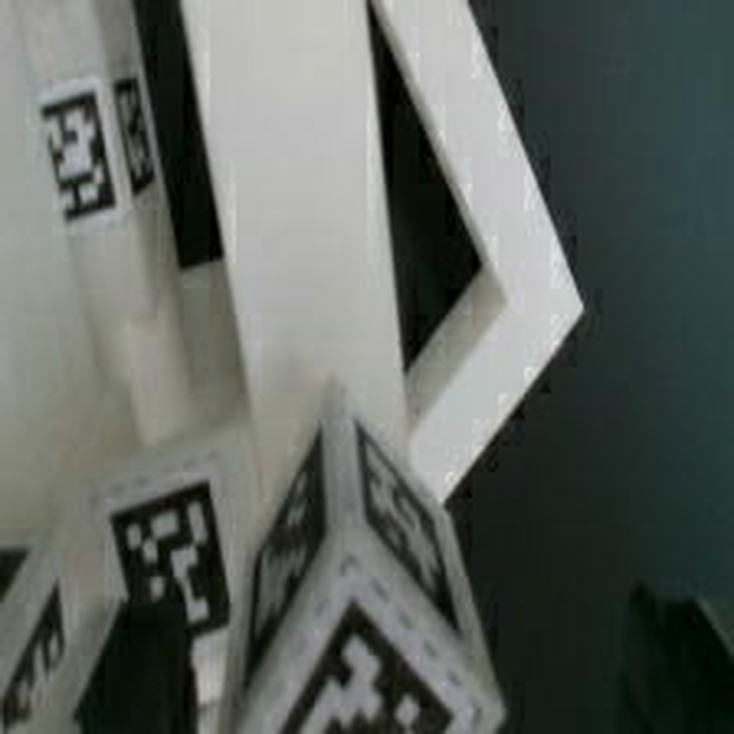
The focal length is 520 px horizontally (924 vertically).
Check the photo: how much farther is point (126, 139) than point (394, 529) (mm)? Tell me briefly. Answer: Roughly 82 mm.
Check the photo: how much farther is point (568, 44) than point (273, 322) (mm)? Tell me briefly. Answer: Roughly 90 mm.
Of point (434, 201) and point (509, 132), is the latter farther from the camera? Answer: no
